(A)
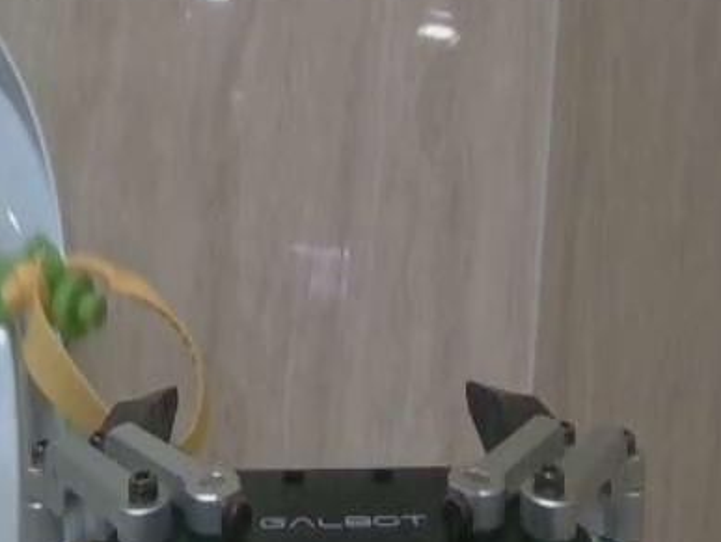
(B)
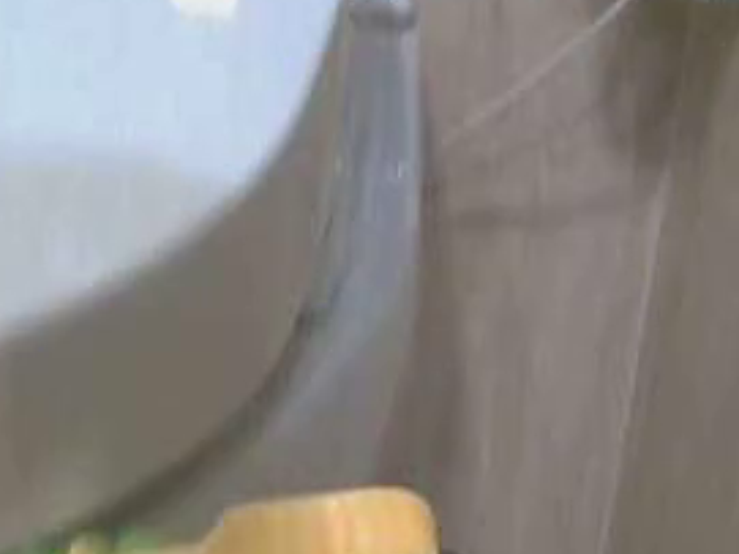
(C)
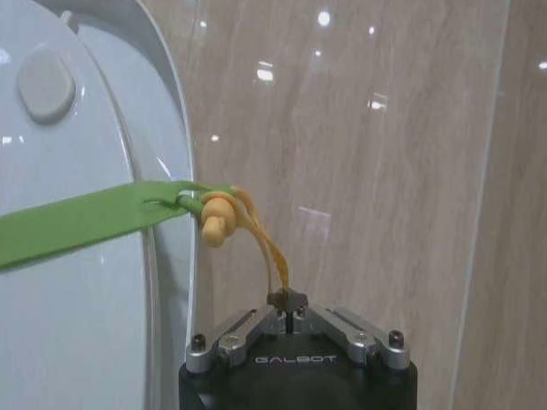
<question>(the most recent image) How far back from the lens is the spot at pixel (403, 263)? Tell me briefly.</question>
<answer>Depth: 57.0 cm.</answer>
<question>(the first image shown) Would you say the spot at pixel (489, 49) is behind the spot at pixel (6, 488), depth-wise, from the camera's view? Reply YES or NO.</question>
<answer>YES</answer>
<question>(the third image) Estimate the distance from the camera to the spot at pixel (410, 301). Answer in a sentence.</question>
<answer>That's 56.5 cm.</answer>
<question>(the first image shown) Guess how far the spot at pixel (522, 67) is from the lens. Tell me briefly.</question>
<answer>Around 60.9 cm.</answer>
